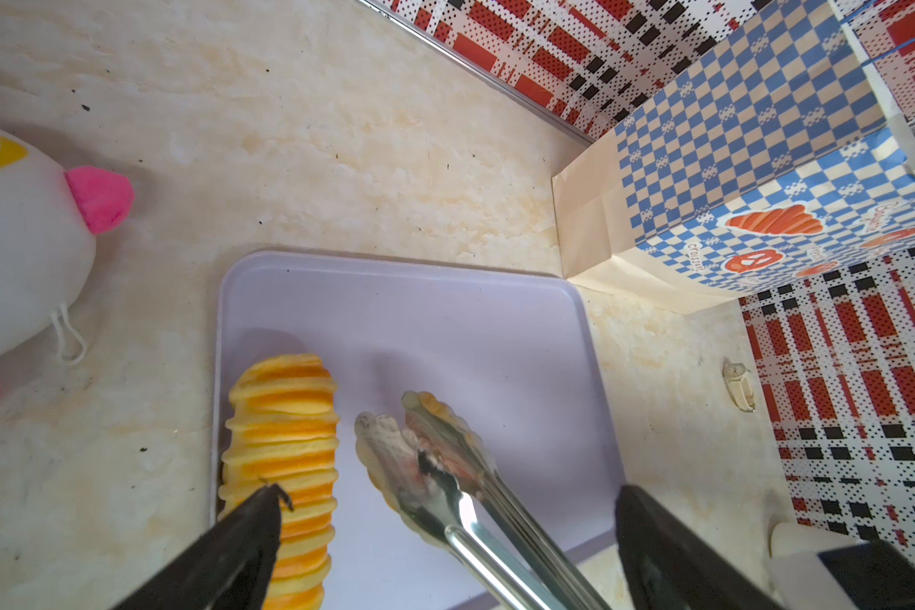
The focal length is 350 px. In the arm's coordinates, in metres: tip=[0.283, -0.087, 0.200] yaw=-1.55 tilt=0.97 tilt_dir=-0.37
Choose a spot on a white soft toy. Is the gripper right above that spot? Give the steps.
White soft toy: at (38, 202)
Where the gripper would land: (325, 487)
Offset right in the image ~ -0.156 m
Offset up in the image ~ 0.120 m
Image right, in the arm's axes = (cos(yaw), sin(yaw)) = (cos(-1.55), sin(-1.55)) = (0.021, -1.000)
Image up, in the arm's axes = (-sin(yaw), cos(yaw)) = (1.000, 0.021)
Move = offset right * image right + offset up * image up = -0.156 * (0.021, -1.000) + 0.120 * (1.000, 0.021) = (0.117, 0.159) m
New position = tip + move = (0.283, -0.087) + (0.117, 0.159) = (0.400, 0.072) m
Distance to move = sqrt(0.117**2 + 0.159**2) = 0.197 m
Lined up (within 0.02 m)? 0.197 >= 0.02, so no
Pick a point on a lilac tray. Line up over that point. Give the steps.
Lilac tray: at (480, 338)
Where the gripper would land: (325, 487)
Offset right in the image ~ 0.144 m
Offset up in the image ~ 0.122 m
Image right, in the arm's axes = (cos(yaw), sin(yaw)) = (cos(-1.55), sin(-1.55)) = (0.021, -1.000)
Image up, in the arm's axes = (-sin(yaw), cos(yaw)) = (1.000, 0.021)
Move = offset right * image right + offset up * image up = 0.144 * (0.021, -1.000) + 0.122 * (1.000, 0.021) = (0.125, -0.141) m
New position = tip + move = (0.283, -0.087) + (0.125, -0.141) = (0.408, -0.228) m
Distance to move = sqrt(0.125**2 + (-0.141)**2) = 0.188 m
Lined up to begin with (within 0.02 m)? 0.188 >= 0.02, so no
